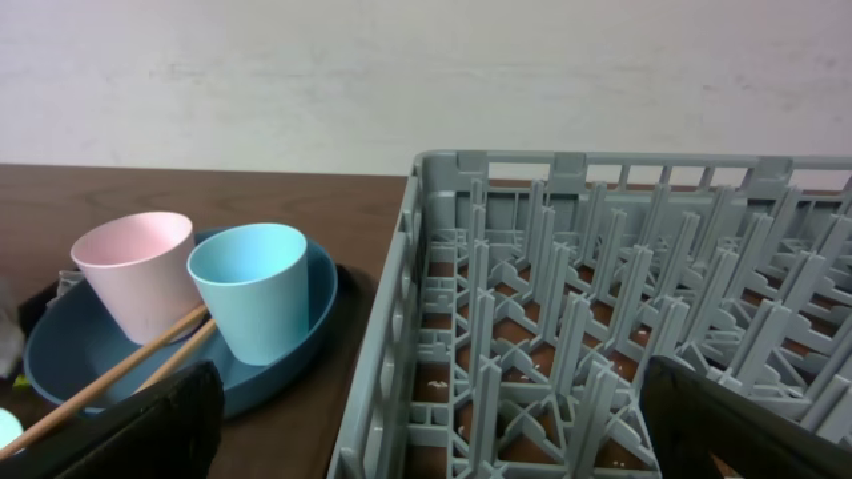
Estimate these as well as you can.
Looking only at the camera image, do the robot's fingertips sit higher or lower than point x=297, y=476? higher
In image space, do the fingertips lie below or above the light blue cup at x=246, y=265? below
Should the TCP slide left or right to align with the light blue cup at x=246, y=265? left
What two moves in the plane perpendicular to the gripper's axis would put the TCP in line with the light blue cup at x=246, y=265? left 0.130 m / down 0.078 m
